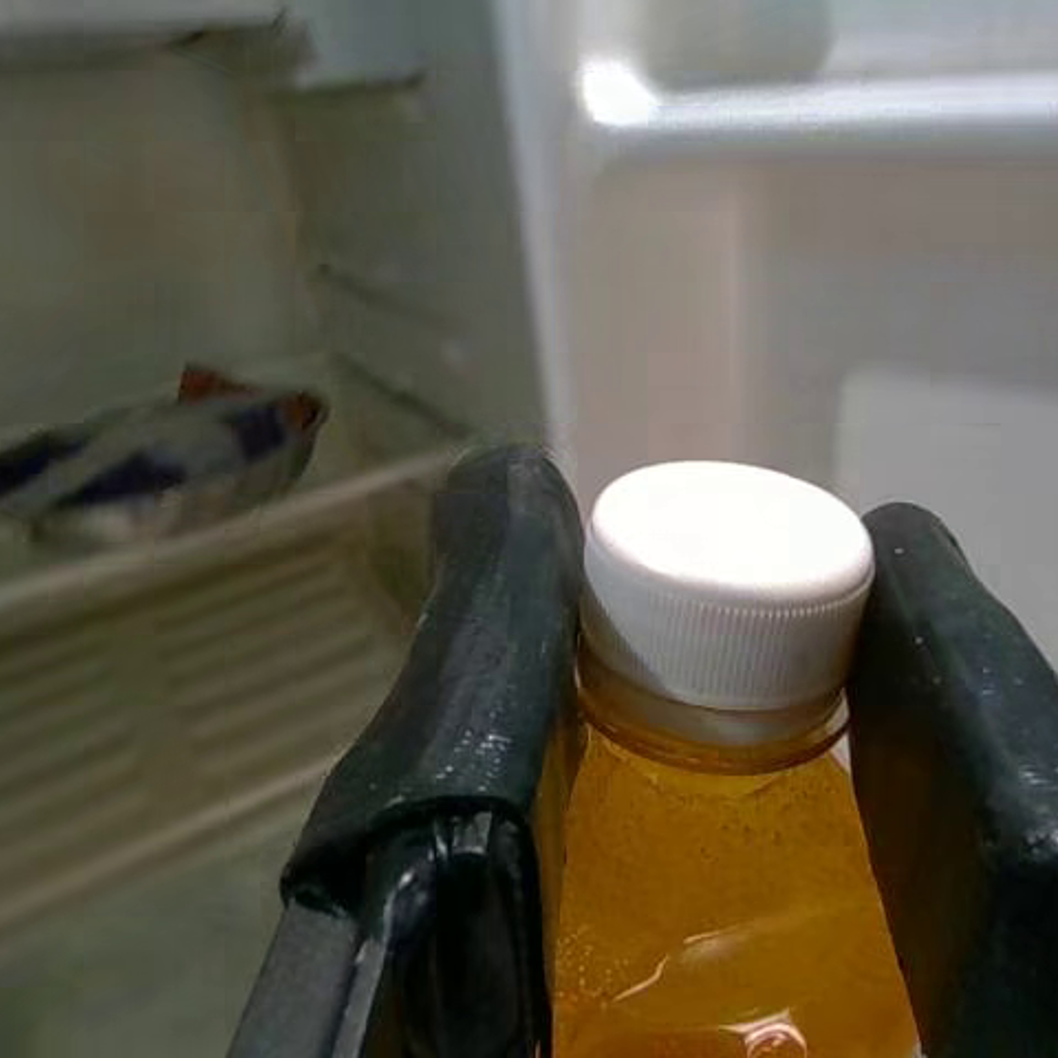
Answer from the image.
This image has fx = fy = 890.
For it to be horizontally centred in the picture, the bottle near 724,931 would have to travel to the left.
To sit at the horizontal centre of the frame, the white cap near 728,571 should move left.
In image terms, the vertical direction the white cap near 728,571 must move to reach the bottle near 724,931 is down.
